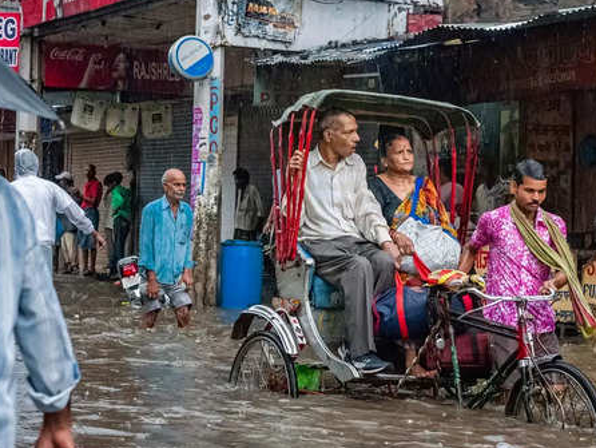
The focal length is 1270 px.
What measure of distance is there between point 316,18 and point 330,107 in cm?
901

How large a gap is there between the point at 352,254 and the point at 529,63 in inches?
293

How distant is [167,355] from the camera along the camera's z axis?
1169cm

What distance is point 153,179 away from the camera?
23798mm

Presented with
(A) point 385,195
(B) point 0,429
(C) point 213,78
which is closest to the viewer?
(B) point 0,429

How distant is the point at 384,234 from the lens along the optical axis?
8.49 metres

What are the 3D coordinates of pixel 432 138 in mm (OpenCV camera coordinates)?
(1007, -641, 9518)

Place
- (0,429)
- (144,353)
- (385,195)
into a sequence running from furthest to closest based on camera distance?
(144,353)
(385,195)
(0,429)

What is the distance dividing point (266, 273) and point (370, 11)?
14.2 ft

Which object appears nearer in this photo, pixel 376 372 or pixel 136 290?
pixel 376 372

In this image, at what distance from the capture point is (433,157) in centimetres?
945

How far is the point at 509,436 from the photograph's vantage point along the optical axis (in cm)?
726

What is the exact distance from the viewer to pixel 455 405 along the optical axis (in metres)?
8.46

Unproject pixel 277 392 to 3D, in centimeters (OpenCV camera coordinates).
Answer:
(-14, 116, 880)

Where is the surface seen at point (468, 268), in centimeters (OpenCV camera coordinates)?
(109, 28, 811)

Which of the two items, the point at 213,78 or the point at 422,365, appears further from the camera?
the point at 213,78

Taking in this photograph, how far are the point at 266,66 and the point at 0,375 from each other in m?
14.6

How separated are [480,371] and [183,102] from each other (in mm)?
15362

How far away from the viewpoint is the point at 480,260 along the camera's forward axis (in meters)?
14.2

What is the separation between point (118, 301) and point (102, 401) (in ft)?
30.8

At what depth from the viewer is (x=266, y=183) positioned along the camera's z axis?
20.5 meters

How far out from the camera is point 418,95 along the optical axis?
650 inches

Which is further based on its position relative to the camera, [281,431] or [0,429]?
[281,431]
